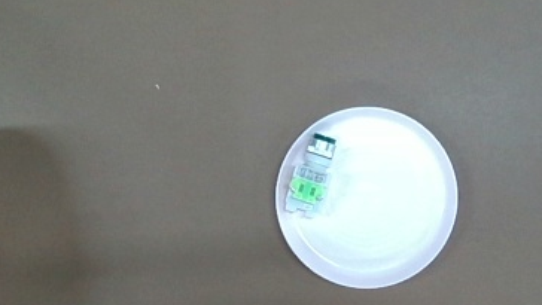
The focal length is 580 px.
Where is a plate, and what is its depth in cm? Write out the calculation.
Position in the image: (384, 219)
Opposite edges: (276, 197), (456, 197)
Size in the image = 456 - 276 = 180 px
Physical size ≈ 18.4 cm
Depth = focal length × physical size / size in the image = 580 × 18.4 / 180 = 59.3 cm
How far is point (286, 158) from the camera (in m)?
0.582
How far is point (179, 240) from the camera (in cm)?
61.1
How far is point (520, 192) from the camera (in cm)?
59.7
